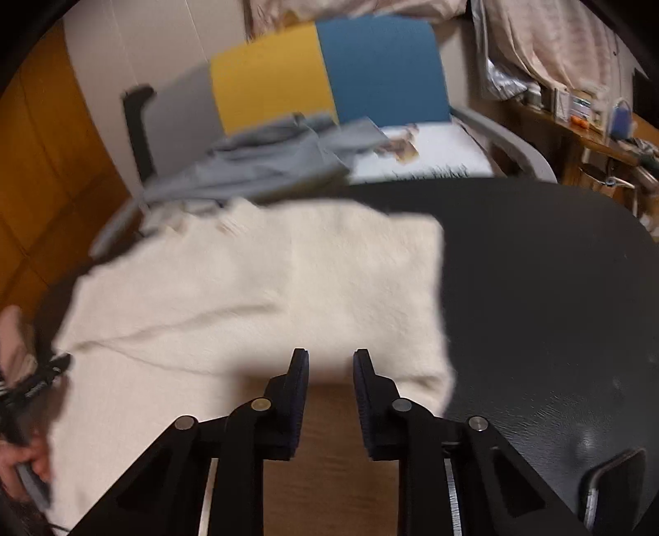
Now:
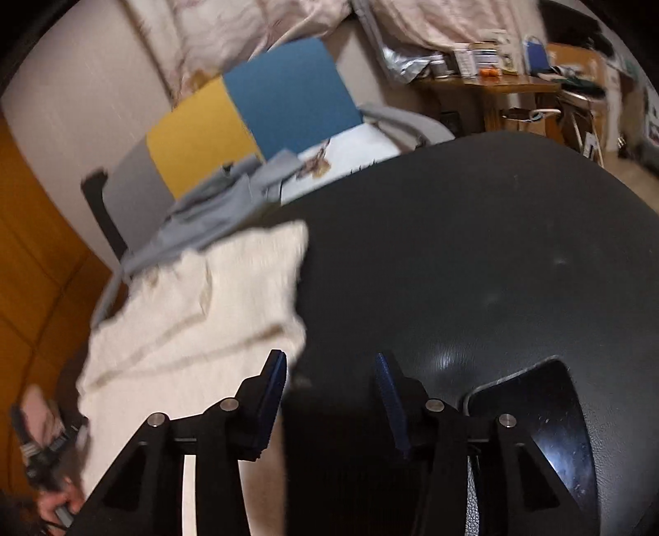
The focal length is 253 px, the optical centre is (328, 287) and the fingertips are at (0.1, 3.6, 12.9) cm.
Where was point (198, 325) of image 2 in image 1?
[263, 320]
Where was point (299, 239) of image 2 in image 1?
[438, 244]
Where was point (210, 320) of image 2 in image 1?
[287, 319]
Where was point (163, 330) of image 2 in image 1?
[198, 312]
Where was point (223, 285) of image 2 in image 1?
[308, 269]
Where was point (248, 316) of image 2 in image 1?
[364, 335]
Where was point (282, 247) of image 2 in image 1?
[417, 247]
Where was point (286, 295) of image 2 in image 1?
[437, 328]
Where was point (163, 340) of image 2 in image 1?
[195, 327]
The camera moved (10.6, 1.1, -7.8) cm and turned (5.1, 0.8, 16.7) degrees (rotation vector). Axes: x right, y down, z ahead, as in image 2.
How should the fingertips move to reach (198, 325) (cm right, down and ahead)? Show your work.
Same point in image 1: (263, 320)
Lens distortion: too large to triangulate
Estimated depth ≈ 24.8 cm
Right of the camera ≈ -14.2 cm
Down from the camera ≈ 4.1 cm
From the fingertips = (right, down, depth) - fingertips = (-14.2, 4.1, 24.8) - (0.1, 3.6, 12.9) = (-14.3, 0.5, 11.9) cm
Is that point where the fingertips would close? no
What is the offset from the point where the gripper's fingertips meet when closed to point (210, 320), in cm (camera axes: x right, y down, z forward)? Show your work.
Same point in image 1: (287, 319)
Lens distortion: too large to triangulate
Estimated depth ≈ 24.5 cm
Right of the camera ≈ -12.5 cm
Down from the camera ≈ 3.5 cm
From the fingertips = (right, down, depth) - fingertips = (-12.5, 3.5, 24.5) - (0.1, 3.6, 12.9) = (-12.6, -0.1, 11.6) cm
Is that point where the fingertips would close? no
